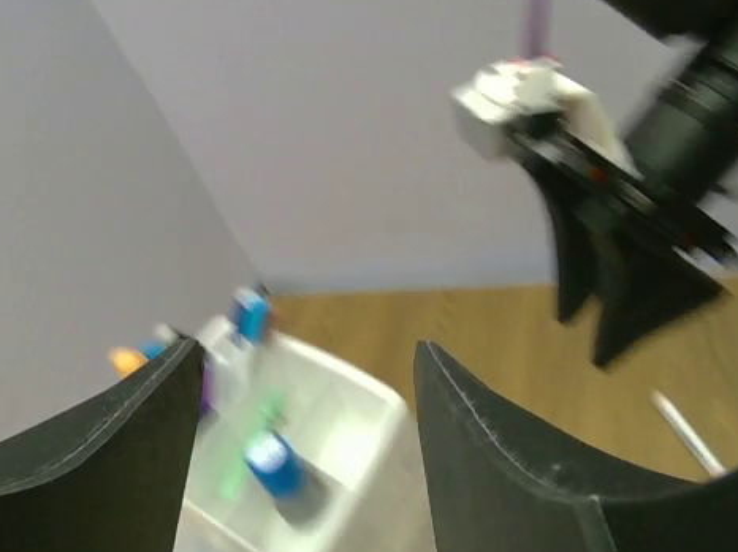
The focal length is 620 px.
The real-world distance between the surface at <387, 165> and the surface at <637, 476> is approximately 0.74 meters.
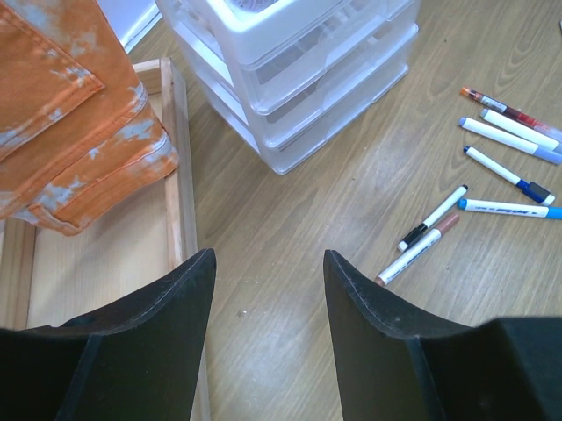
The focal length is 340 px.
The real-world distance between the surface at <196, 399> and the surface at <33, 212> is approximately 0.25 meters.
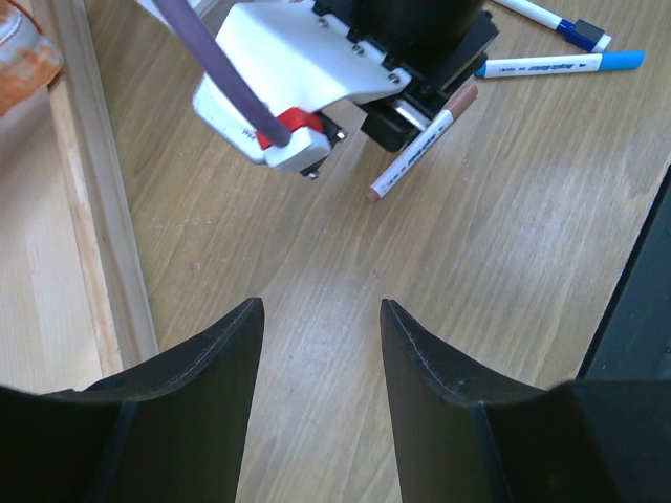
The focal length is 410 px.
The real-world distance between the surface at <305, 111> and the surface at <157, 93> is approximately 0.30 meters.
